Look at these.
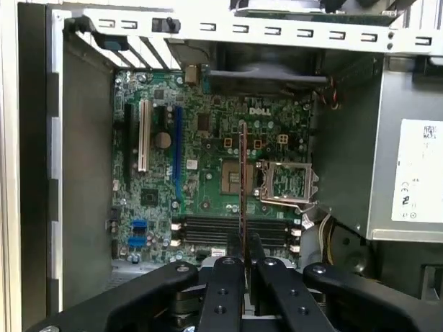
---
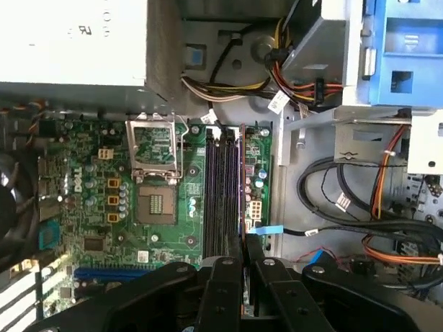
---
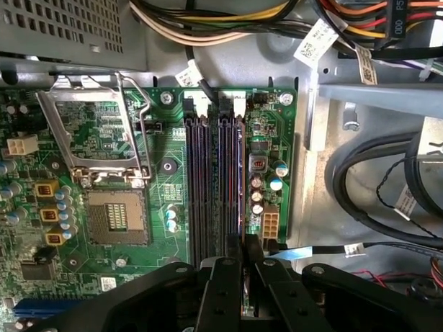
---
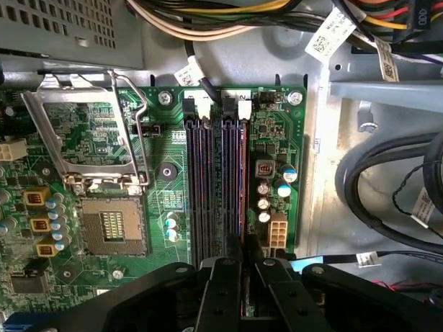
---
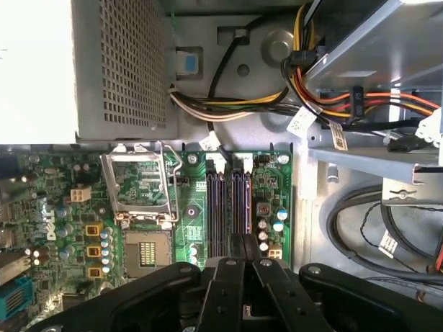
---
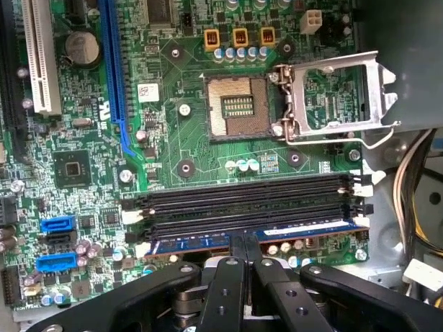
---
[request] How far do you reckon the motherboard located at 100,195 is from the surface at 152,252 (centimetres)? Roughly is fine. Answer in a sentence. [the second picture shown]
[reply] It's about 8 centimeters.
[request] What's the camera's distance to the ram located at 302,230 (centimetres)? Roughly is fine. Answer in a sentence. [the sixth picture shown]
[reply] I'd say 18 centimeters.
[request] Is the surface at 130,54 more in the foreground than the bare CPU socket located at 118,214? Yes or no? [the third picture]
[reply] yes
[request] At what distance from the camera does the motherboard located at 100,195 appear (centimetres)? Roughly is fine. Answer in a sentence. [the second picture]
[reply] The motherboard located at 100,195 sits about 30 centimeters away.
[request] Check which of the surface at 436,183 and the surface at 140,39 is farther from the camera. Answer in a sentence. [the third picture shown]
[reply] The farther one is the surface at 436,183.
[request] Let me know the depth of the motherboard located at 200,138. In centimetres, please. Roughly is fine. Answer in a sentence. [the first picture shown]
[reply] The motherboard located at 200,138 sits about 36 centimeters away.
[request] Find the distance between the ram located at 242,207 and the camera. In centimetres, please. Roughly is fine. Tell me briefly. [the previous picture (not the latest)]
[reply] 22 centimeters.
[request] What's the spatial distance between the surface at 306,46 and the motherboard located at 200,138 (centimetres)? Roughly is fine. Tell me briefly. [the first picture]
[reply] ~19 centimeters
